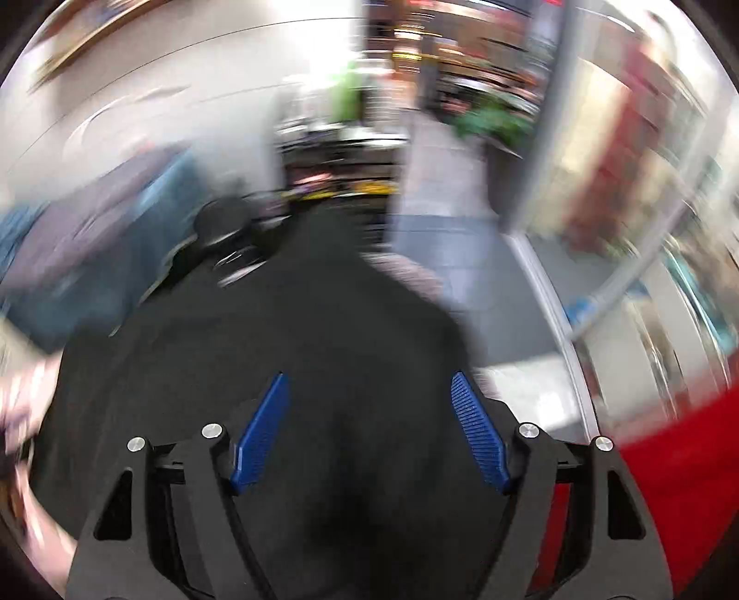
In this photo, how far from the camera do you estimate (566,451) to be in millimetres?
66

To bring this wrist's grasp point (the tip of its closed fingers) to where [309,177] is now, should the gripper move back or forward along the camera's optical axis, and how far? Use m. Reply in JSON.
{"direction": "forward", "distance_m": 0.607}

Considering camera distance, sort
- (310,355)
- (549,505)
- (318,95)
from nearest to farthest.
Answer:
1. (549,505)
2. (310,355)
3. (318,95)

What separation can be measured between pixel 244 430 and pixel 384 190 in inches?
31.64

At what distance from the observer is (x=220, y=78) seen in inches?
33.61

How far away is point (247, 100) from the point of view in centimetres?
99.3

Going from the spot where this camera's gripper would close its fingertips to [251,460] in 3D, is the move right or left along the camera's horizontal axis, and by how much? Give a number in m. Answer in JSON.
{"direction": "left", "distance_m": 0.037}

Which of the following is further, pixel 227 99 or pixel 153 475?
pixel 227 99

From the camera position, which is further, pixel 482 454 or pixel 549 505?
pixel 482 454

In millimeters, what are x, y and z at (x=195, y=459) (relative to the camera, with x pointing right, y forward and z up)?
(-48, 60, -45)

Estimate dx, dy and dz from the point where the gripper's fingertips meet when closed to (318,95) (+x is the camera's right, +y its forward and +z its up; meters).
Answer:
(-0.142, 0.530, 0.628)

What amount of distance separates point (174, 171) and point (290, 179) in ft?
2.251

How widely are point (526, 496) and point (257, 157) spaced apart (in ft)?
5.043

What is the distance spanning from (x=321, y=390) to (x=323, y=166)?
2.227ft

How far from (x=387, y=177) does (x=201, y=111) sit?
1024 millimetres

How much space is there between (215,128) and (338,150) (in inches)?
33.47

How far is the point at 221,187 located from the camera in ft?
3.673

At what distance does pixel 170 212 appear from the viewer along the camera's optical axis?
0.904 m

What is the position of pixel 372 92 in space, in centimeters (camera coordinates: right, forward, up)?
(1.4, 62.2, 56.2)

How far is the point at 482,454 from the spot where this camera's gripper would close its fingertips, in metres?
0.064

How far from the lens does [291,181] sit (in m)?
0.737

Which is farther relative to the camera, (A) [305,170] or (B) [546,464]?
(A) [305,170]

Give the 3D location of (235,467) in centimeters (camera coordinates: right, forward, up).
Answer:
(-3.7, 6.3, -4.7)

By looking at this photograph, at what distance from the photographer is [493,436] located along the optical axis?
0.245 feet

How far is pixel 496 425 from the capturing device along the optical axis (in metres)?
0.079

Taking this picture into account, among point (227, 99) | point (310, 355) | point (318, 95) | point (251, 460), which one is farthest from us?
point (227, 99)

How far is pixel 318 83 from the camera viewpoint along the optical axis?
0.649 m
